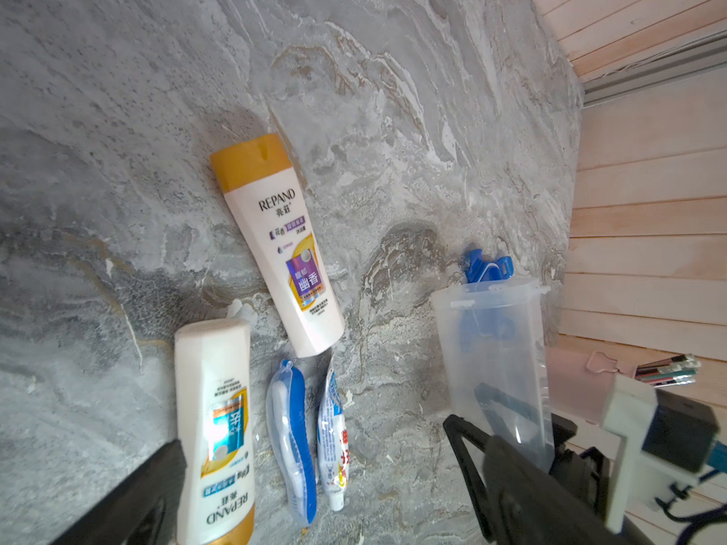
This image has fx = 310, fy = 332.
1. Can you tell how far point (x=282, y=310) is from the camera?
17.1 centimeters
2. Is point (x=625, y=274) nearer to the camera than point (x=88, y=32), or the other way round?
point (x=88, y=32)
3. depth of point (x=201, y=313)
15.6 centimeters
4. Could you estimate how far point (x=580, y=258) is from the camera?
63.2 centimeters
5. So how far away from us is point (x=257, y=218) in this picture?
15.2 centimeters
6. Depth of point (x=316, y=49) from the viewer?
19.5 centimeters
